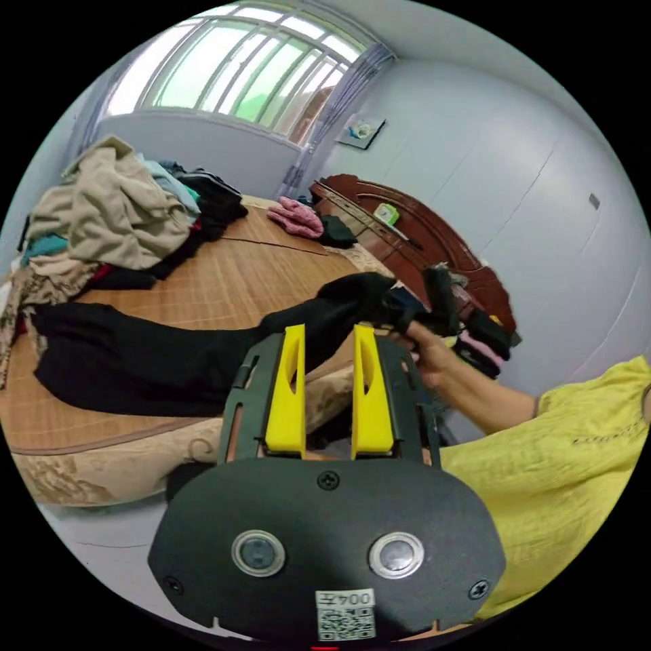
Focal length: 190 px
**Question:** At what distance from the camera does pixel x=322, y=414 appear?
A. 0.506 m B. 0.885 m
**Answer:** A. 0.506 m

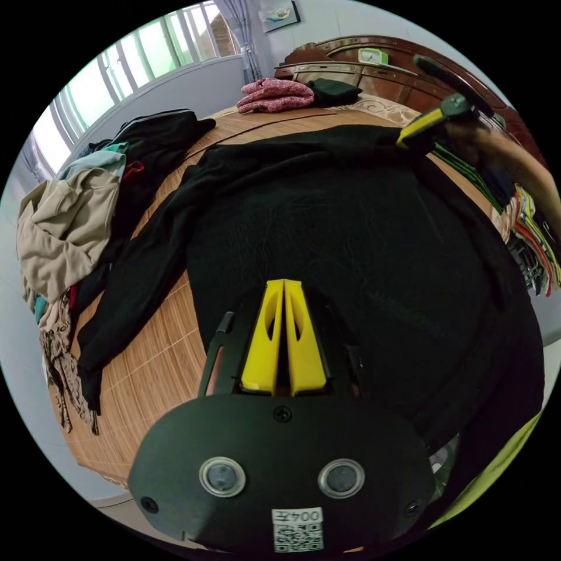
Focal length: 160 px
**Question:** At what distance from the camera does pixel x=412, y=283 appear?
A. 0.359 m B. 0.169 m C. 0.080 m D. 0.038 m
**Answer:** B. 0.169 m

